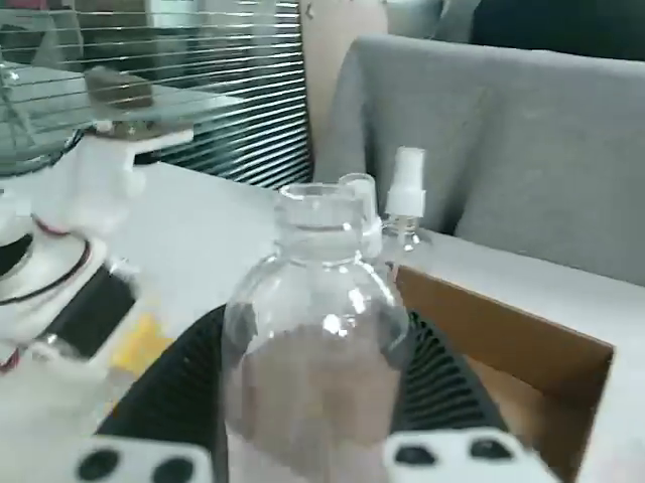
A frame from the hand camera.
Input: I'd like the distance from the camera to the surface at <199, 283>. (Unit: centimetres) Number only.
Output: 45.1
Input: Distance of the surface at <483, 324> from the lens (centimetres)? Number only.
Output: 32.5
Input: Quick one: depth of the surface at <549, 188> (centimetres)? Number only.
Output: 44.8
Input: Tell which is farther away: the surface at <509, 128> or the surface at <475, 216>.
Output: surface at <475, 216>
Input: For this image, determine the depth of the surface at <365, 153>. (Unit: centimetres) Number only.
Output: 54.6
Input: Please report the distance between the lens and the surface at <627, 247>. (Unit: centimetres) Number only.
Output: 44.5
Input: How far from the surface at <483, 324> is the surface at <199, 283> (centimetres)? Number only.
Output: 27.1
